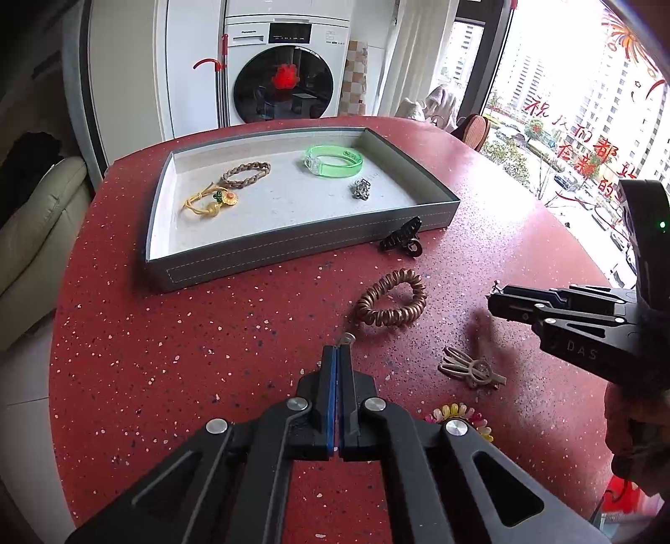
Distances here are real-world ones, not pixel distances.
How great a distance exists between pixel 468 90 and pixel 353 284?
1.29 m

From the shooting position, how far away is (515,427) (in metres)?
0.14

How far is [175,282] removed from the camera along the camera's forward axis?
0.17 meters

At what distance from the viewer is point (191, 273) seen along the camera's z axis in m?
0.17

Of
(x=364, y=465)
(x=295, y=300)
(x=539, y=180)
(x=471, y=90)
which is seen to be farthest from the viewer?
(x=539, y=180)

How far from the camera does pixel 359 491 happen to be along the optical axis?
0.11 m

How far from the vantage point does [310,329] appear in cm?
17.1

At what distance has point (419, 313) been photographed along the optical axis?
0.587ft

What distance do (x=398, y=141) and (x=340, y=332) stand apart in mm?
404

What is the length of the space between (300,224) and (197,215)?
0.12 metres

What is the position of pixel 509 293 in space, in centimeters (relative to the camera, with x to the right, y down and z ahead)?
(14.2, 0.6, 18.0)

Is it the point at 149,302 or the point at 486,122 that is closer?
the point at 149,302

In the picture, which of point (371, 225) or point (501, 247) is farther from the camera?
point (501, 247)

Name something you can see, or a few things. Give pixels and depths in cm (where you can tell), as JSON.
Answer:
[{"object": "grey tray", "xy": [293, 251], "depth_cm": 19.8}, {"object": "washing machine", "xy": [289, 71], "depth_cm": 87.8}, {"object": "braided band", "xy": [245, 172]}, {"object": "yellow flower tie", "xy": [212, 201]}, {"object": "green bangle", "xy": [333, 159]}, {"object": "red speckled table", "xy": [168, 335], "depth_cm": 15.1}]

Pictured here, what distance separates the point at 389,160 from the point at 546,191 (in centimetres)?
473.0

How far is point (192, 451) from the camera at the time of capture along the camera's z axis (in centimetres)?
4.8

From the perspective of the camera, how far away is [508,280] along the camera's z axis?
228mm

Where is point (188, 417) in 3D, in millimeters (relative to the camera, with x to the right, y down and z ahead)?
(-90, 79, 122)
